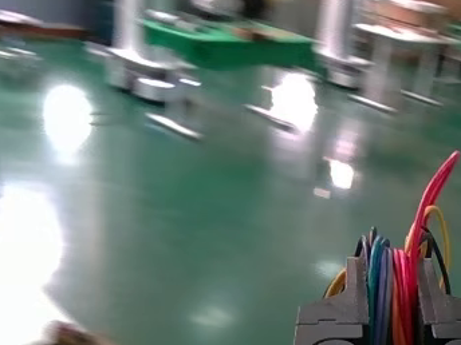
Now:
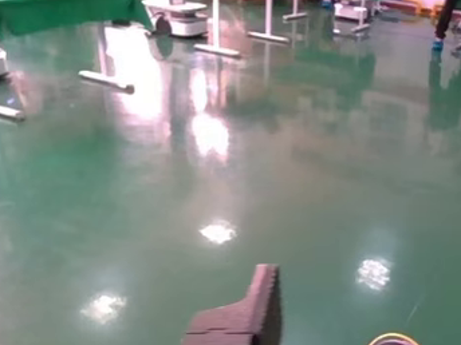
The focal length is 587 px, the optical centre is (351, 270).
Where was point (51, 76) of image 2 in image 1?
[225, 106]
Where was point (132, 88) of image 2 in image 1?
[290, 127]
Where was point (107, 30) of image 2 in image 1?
[277, 71]
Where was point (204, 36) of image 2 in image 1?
[361, 89]
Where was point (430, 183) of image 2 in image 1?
out of view
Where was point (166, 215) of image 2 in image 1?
[306, 248]
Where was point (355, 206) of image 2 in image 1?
out of view
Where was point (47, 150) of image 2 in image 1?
[212, 170]
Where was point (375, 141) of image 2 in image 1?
out of view
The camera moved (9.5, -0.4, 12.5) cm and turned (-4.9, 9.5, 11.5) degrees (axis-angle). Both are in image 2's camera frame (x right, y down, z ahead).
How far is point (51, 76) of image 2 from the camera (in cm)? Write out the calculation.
Same point in image 1: (225, 106)
Lens distortion: small
With the camera's turn undone = (225, 106) rotated by (4.9, -9.5, -11.5) degrees = (75, 81)
Shift in x = 75 - 51 = 24 px
Pixels from centre = 75 - 351 = -276 px
Depth = (focal length * move right - pixels from centre * move ahead) / shift = (587 * 9.5 - (-276) * 12.5) / 24 = (5576.5 - (-3450)) / 24 = 9026.5 / 24 = 376.1 cm
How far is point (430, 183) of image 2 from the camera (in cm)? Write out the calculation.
Same point in image 1: out of view, so can't triangulate
Depth by eye ~ 287.2 cm
